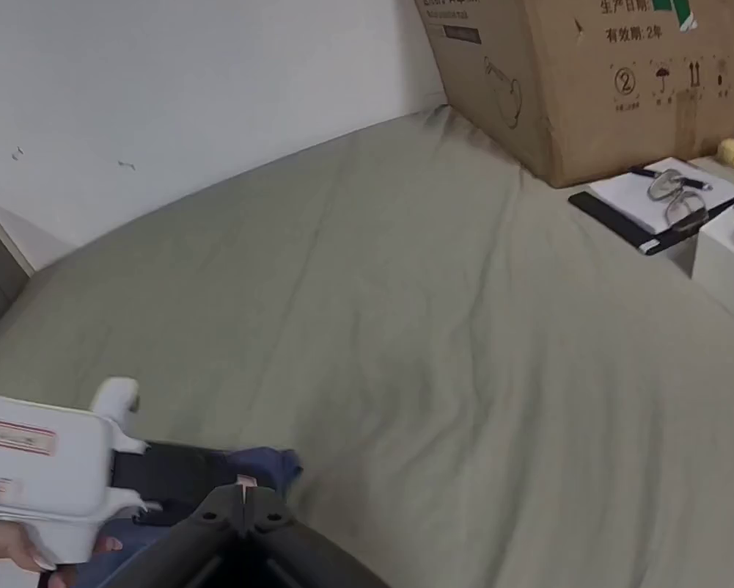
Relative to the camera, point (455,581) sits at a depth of 9.6 in.
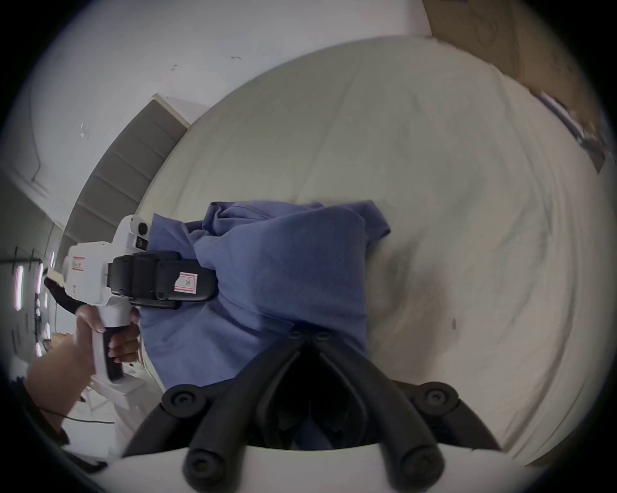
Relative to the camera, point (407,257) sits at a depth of 4.1 in.
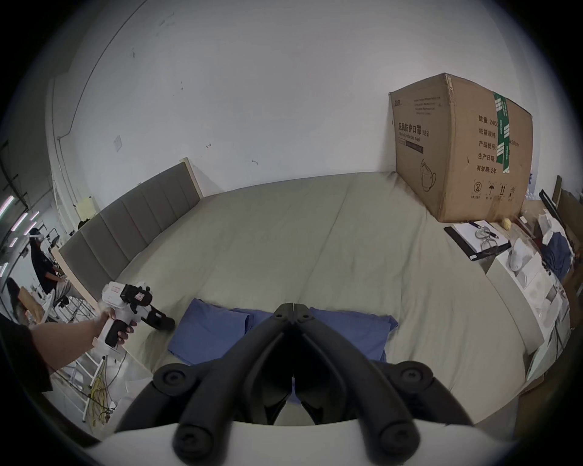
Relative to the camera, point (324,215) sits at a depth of 25.2 in.
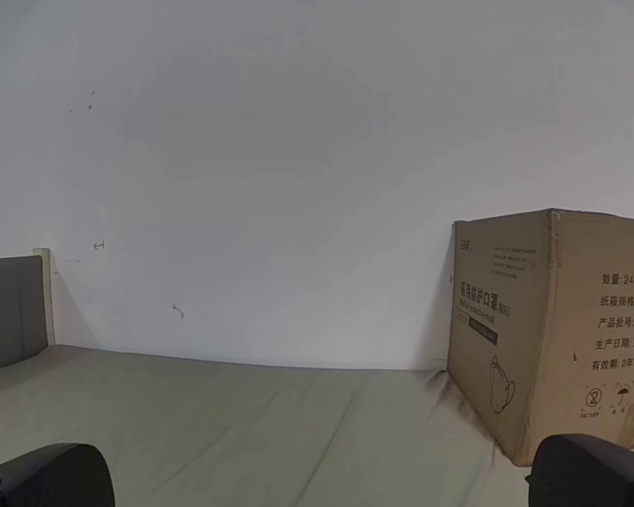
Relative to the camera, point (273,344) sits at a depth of 48.4 in.
